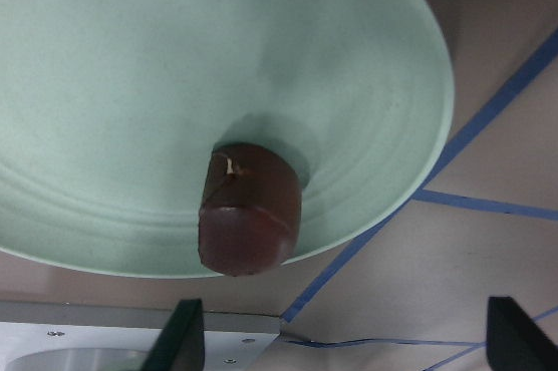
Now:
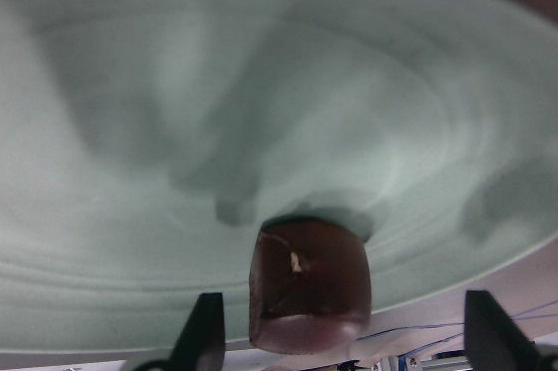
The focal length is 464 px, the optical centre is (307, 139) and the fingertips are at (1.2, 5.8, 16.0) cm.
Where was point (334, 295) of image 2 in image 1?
[261, 196]
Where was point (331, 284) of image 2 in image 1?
[259, 186]
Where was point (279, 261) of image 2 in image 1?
[219, 170]
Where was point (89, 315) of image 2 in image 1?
[70, 234]
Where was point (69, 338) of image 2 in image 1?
[51, 251]
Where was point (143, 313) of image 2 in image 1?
[116, 241]
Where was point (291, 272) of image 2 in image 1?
[226, 173]
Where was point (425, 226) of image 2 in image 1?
[351, 169]
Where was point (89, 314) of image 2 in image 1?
[70, 233]
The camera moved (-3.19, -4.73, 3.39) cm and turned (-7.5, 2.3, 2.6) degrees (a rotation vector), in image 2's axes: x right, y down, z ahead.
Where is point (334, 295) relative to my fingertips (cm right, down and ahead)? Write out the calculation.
Same point in image 1: (261, 196)
Lens distortion: small
Corrected for the turn = (261, 196) rotated by (7.5, -2.3, -2.6) degrees = (244, 138)
Shift in y = 138 - 295 = -157 px
Pixels from centre = 138 - 139 = -1 px
Depth = (focal length * move down - pixels from centre * move ahead) / shift = (464 * (-4.73) - (-1) * 3.39) / (-157) = (-2194.72 - (-3.39)) / (-157) = -2191.33 / (-157) = 14.0 cm
Right of the camera = (x - centre x) * depth / focal length = (334 - 307) * 14.0 / 464 = 0.8 cm
Down from the camera = (y - centre y) * depth / focal length = (295 - 139) * 14.0 / 464 = 4.7 cm
From the fingertips = (right, down, depth) - fingertips = (0.8, 4.7, 14.0) - (1.2, 5.8, 16.0) = (-0.4, -1.1, -2.0) cm
Between the fingers? maybe
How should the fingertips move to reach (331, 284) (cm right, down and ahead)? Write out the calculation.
Same point in image 1: (259, 186)
Lens distortion: small
Corrected for the turn = (259, 186) rotated by (7.5, -2.3, -2.6) degrees = (241, 128)
Shift in y = 128 - 284 = -156 px
Pixels from centre = 128 - 139 = -11 px
Depth = (focal length * move down - pixels from centre * move ahead) / shift = (464 * (-4.73) - (-11) * 3.39) / (-156) = (-2194.72 - (-37.29)) / (-156) = -2157.43 / (-156) = 13.8 cm
Right of the camera = (x - centre x) * depth / focal length = (331 - 307) * 13.8 / 464 = 0.7 cm
Down from the camera = (y - centre y) * depth / focal length = (284 - 139) * 13.8 / 464 = 4.3 cm
From the fingertips = (right, down, depth) - fingertips = (0.7, 4.3, 13.8) - (1.2, 5.8, 16.0) = (-0.5, -1.5, -2.2) cm
Between the fingers? maybe
